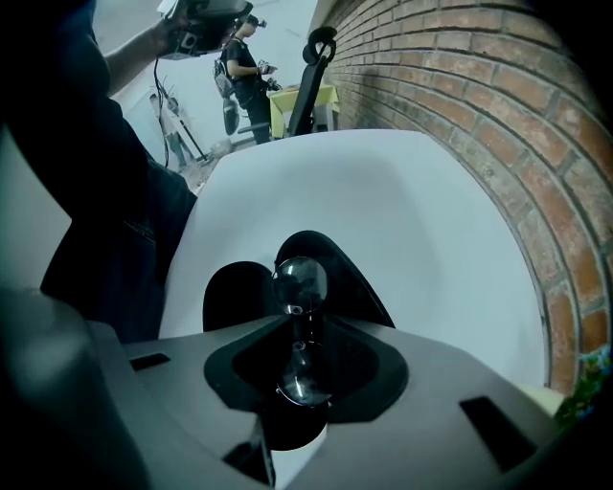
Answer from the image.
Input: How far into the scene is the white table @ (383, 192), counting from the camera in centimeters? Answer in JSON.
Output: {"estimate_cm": 19.6}
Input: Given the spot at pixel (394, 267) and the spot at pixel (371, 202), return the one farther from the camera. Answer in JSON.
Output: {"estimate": "spot at pixel (371, 202)"}
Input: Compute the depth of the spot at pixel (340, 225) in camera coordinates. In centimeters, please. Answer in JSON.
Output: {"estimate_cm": 17.9}
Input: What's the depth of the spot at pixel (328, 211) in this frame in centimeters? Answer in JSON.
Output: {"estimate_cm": 19.3}
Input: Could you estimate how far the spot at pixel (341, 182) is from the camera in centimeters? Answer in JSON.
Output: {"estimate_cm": 21.7}
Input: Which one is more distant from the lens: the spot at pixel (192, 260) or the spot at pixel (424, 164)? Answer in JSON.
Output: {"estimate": "spot at pixel (424, 164)"}
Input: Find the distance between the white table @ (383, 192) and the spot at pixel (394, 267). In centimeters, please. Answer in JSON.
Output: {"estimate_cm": 11.7}
